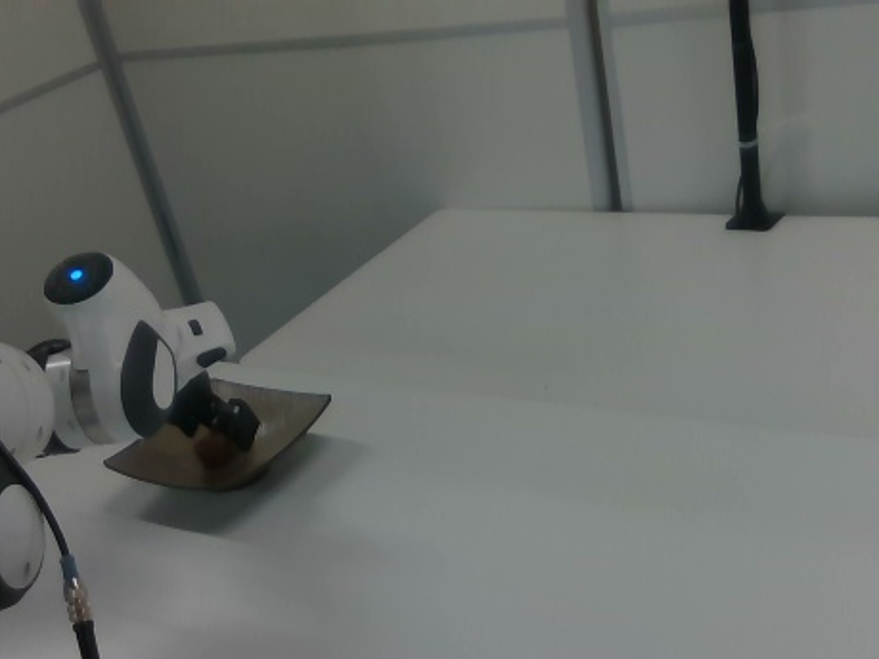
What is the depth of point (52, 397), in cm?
90.8
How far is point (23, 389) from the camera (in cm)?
87.8
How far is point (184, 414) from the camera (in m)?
1.29
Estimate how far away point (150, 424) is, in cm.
112.3
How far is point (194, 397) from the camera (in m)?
1.28
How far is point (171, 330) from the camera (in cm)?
120.9
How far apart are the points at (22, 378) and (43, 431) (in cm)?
4.4
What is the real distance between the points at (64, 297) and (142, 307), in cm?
7.6
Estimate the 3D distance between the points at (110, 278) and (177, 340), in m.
0.13
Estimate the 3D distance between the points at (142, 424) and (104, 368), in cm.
6.3
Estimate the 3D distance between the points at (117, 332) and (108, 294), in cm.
3.7
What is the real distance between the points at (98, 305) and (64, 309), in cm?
3.3
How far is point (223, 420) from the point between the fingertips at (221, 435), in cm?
7.6
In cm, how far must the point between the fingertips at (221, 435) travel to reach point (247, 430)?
8.2
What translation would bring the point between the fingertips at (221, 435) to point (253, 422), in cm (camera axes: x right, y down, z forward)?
5.4, -1.4, -6.4
